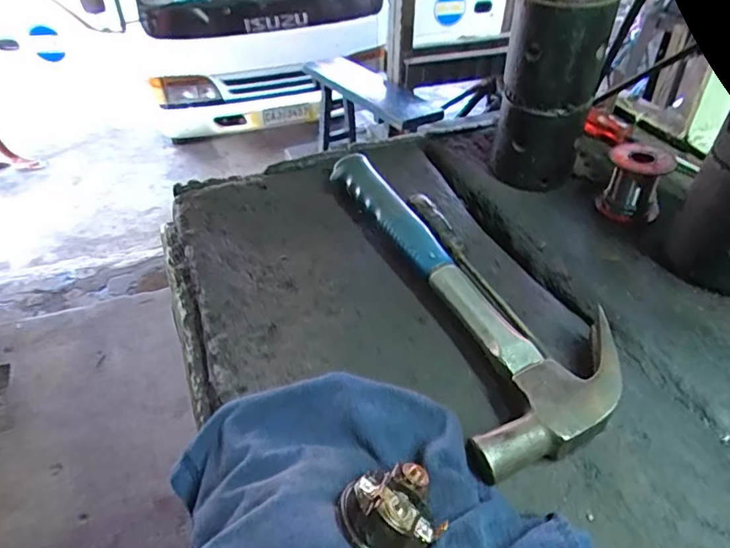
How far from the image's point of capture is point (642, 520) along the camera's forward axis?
0.27 m

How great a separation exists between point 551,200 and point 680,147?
0.18 meters

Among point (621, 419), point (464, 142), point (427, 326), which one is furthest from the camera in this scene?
point (464, 142)

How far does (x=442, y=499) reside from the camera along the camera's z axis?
265 mm

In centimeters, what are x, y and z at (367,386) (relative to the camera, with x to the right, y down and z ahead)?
(0.2, 6.9, 31.5)

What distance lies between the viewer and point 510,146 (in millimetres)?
491

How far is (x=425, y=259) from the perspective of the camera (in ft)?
1.34

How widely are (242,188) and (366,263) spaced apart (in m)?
0.17

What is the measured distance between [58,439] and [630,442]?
136.5 centimetres

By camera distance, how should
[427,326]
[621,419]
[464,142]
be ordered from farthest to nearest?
1. [464,142]
2. [427,326]
3. [621,419]

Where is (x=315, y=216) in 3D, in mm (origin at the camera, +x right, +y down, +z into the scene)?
(-48, -55, 497)

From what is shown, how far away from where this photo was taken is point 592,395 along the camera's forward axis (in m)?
0.30

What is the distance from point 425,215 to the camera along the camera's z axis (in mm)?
456

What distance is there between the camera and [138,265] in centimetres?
217.6

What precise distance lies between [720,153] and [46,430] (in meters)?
1.48

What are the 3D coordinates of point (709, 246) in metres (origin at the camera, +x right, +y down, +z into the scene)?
(0.255, -0.020, 0.382)

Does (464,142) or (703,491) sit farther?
(464,142)

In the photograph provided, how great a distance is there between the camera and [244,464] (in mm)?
294

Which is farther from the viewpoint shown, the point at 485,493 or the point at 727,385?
the point at 727,385

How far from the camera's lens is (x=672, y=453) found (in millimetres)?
297

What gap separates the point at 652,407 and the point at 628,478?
0.06 m

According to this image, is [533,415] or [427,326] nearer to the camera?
[533,415]

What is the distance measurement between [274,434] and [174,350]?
1.25m
